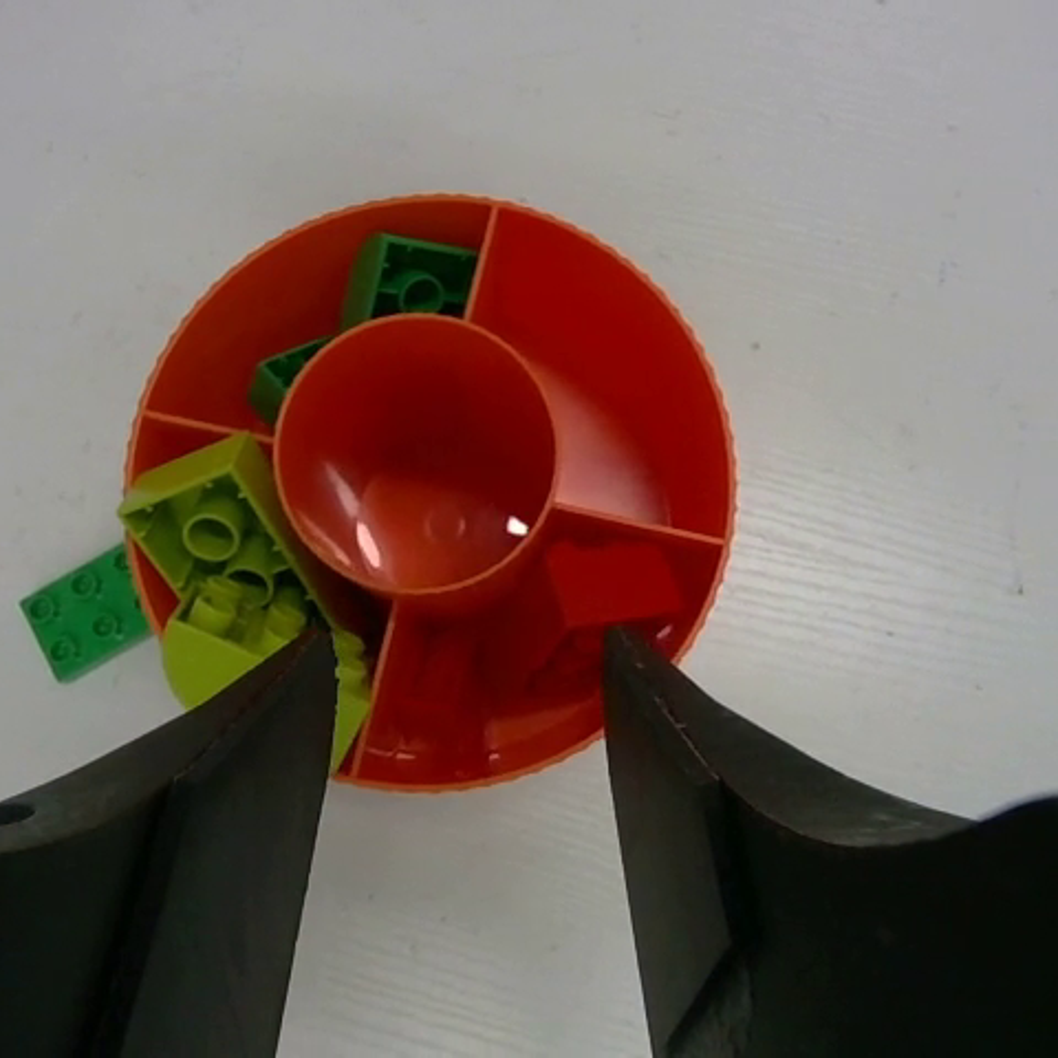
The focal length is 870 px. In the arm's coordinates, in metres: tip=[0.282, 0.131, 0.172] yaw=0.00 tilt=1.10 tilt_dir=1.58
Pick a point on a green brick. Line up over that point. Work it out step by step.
Green brick: at (84, 618)
Going straight down, the gripper lands at: (487, 682)
Offset right in the image: about -0.137 m
Offset up in the image: about 0.024 m
Image right, in the arm's axes = (cos(yaw), sin(yaw)) = (cos(0.00), sin(0.00)) = (1.000, 0.000)
Image up, in the arm's axes = (-sin(yaw), cos(yaw)) = (0.000, 1.000)
Move = offset right * image right + offset up * image up = -0.137 * (1.000, 0.000) + 0.024 * (0.000, 1.000) = (-0.137, 0.024) m
Goal = tip + move = (0.282, 0.131) + (-0.137, 0.024) = (0.145, 0.155) m
Length of the move = sqrt((-0.137)^2 + 0.024^2) = 0.139 m
Lined up before the move (within 0.02 m)? 0.139 >= 0.02, so no
